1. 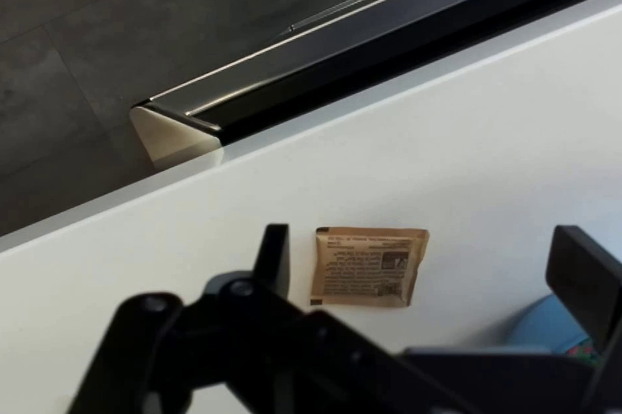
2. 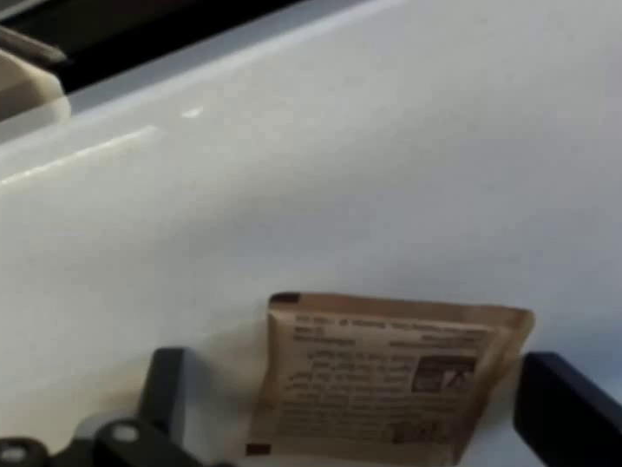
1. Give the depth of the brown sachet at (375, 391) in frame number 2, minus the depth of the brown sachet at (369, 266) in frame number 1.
-10 cm
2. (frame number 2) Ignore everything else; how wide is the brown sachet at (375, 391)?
approximately 6 cm
